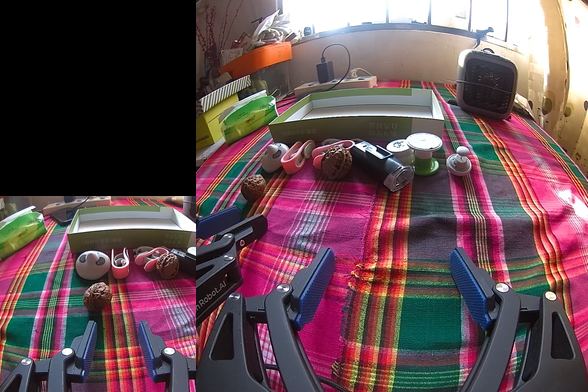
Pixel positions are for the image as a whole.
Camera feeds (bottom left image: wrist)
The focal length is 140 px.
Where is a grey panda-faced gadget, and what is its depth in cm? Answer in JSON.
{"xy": [92, 264], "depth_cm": 16.6}
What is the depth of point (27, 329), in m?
0.122
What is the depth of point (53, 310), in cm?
14.0
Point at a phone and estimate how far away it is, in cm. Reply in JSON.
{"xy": [63, 215], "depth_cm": 33.9}
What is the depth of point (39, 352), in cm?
10.8
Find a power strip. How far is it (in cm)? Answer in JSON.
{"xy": [76, 203], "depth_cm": 40.7}
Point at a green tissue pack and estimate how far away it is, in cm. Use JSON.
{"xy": [17, 235], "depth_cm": 22.5}
